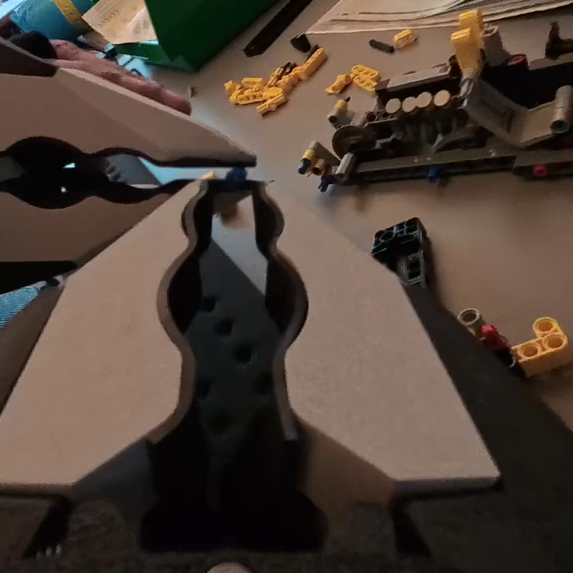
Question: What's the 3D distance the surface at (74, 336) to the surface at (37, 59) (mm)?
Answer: 104

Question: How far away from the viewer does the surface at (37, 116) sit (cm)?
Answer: 14.8

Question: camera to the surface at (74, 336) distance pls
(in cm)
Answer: 8.2

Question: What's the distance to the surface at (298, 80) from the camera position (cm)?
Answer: 41.9

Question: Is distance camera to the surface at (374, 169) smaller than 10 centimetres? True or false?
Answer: False

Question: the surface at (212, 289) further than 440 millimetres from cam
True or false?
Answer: False

